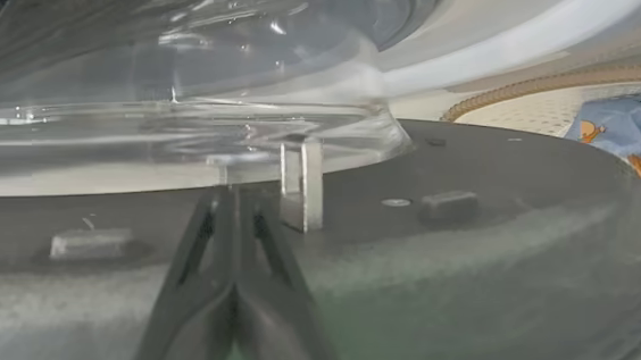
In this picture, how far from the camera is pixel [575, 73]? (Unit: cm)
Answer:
roughly 40.8 centimeters
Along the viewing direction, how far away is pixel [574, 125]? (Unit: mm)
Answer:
roughly 513 millimeters
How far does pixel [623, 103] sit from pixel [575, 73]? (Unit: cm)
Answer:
roughly 8.2 centimeters
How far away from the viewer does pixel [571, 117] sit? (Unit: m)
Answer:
roughly 0.506 meters
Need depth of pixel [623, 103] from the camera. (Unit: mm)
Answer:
roughly 465 millimeters
